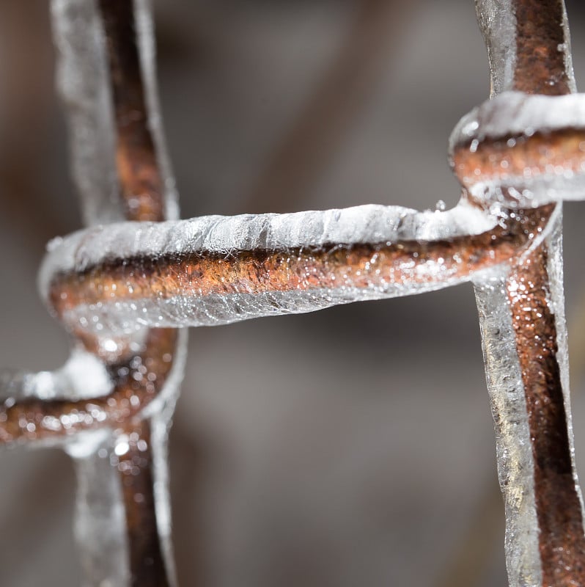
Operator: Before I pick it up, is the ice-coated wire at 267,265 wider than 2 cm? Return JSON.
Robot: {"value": false}
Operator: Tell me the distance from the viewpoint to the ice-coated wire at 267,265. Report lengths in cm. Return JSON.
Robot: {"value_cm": 11.7}
